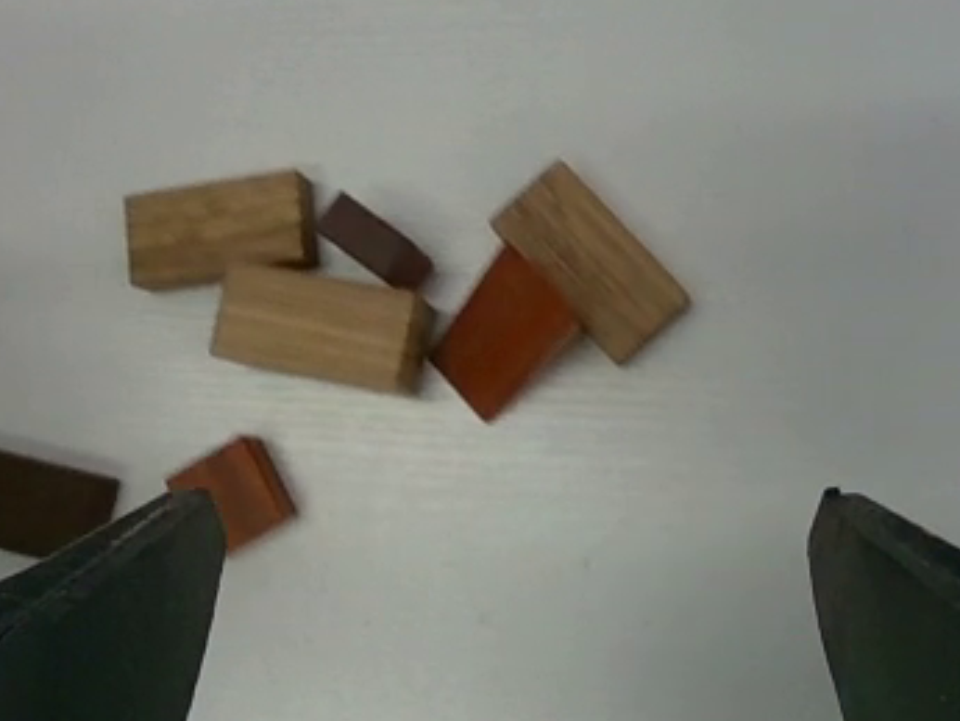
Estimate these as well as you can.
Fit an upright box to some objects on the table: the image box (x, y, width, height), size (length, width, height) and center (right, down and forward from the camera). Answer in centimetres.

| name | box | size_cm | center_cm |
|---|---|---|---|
| reddish brown wooden block | [431, 248, 151, 172] | [4.2, 3.0, 3.8] | [0.7, -0.6, 32.5] |
| reddish brown wooden block | [317, 192, 117, 98] | [3.2, 1.4, 2.9] | [-3.0, -3.4, 33.9] |

